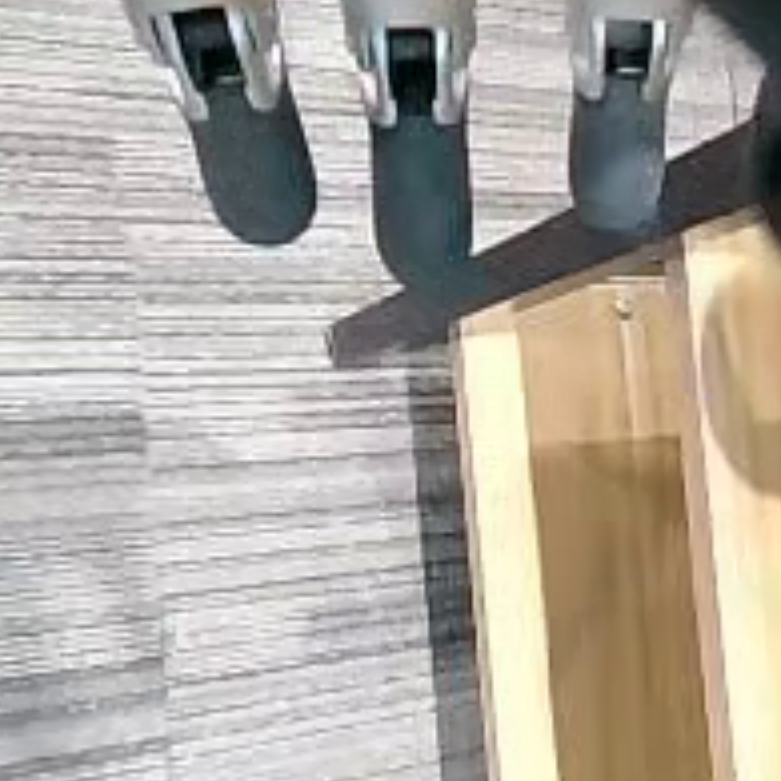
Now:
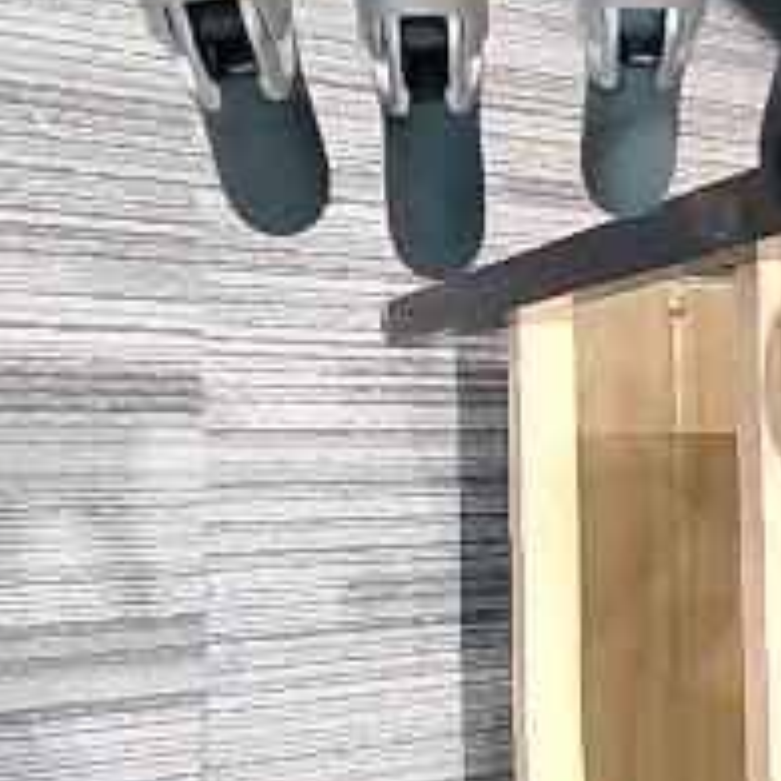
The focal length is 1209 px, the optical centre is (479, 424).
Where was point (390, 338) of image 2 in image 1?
[335, 361]
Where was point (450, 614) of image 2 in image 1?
[418, 639]
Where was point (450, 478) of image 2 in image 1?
[407, 500]
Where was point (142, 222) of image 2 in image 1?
[71, 261]
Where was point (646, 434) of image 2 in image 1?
[599, 442]
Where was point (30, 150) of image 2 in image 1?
out of view
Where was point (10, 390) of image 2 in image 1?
out of view
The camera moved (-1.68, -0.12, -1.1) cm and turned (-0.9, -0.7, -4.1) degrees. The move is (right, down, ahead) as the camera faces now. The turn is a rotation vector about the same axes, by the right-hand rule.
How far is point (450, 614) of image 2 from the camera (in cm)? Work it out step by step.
Match in image 1: (418, 639)
Lens distortion: small
With the camera's turn undone = (418, 639) rotated by (0.9, 0.7, 4.1) degrees = (418, 615)
Shift in x = 418 - 450 = -32 px
Pixels from centre = 418 - 479 = -61 px
Depth = (focal length · move right - pixels from centre · move ahead) / shift = (1209 · (-1.68) - (-61) · (-1.1)) / (-32) = (-2031.12 - 67.1) / (-32) = -2098.22 / (-32) = 65.6 cm
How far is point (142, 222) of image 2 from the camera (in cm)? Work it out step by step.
Match in image 1: (71, 261)
Lens distortion: small
With the camera's turn undone = (71, 261) rotated by (0.9, 0.7, 4.1) degrees = (100, 214)
Shift in x = 100 - 142 = -42 px
Pixels from centre = 100 - 479 = -379 px
Depth = (focal length · move right - pixels from centre · move ahead) / shift = (1209 · (-1.68) - (-379) · (-1.1)) / (-42) = (-2031.12 - 416.9) / (-42) = -2448.02 / (-42) = 58.3 cm
